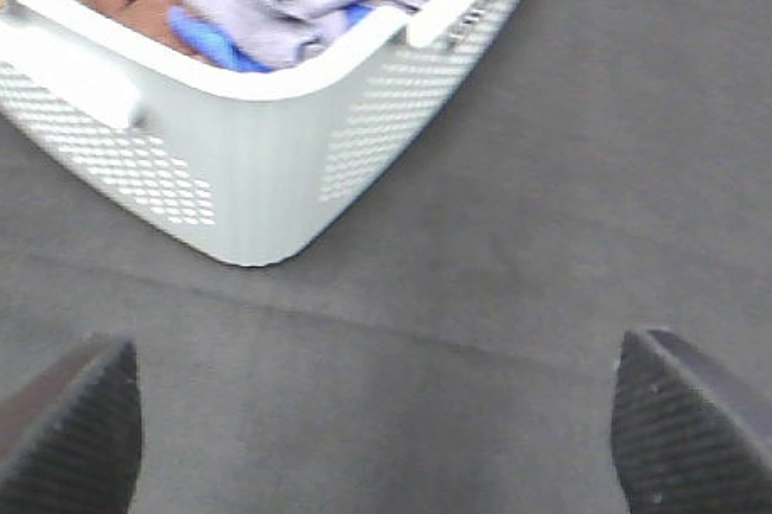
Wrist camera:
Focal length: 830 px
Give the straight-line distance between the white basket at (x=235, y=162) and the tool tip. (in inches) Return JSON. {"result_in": 9.1}
